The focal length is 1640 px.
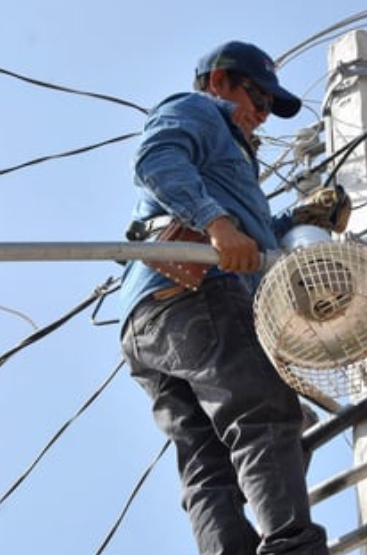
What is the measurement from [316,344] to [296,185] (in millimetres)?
2201

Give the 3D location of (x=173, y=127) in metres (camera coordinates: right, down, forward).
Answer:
(-0.03, -0.43, 4.73)

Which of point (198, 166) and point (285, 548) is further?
point (198, 166)

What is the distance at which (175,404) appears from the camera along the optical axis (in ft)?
15.3

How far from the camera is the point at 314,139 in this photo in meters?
6.68

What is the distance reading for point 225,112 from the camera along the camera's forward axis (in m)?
5.07

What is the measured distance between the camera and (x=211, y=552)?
4.29 metres

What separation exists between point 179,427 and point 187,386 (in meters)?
0.15

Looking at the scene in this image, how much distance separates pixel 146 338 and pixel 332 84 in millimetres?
2047

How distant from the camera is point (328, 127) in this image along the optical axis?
6205 millimetres

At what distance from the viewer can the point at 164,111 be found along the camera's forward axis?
16.0 feet

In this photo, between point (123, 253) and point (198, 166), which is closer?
point (123, 253)

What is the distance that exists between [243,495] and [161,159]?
0.96m

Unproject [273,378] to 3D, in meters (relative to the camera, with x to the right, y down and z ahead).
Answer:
(0.24, 0.27, 4.37)

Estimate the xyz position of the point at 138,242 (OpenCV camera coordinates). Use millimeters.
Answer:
(-115, -88, 4157)

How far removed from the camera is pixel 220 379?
4.36m

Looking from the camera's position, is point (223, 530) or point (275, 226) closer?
point (223, 530)

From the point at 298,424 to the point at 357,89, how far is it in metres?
2.23

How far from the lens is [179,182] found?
449cm

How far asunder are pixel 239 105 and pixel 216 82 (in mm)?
104

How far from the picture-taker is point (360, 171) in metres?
5.84
